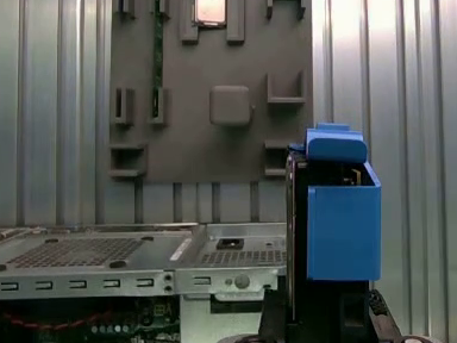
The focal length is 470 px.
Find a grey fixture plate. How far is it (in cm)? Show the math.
Location: (213, 47)
Edges: (111, 78), (311, 78)
Span in the image = 311 − 111 = 200 px
Real span ≈ 20.4 cm
Depth = focal length × real span / span in the image = 470 × 20.4 / 200 = 47.9 cm
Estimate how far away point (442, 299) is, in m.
0.498
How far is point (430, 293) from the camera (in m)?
0.497
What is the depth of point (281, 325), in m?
0.125
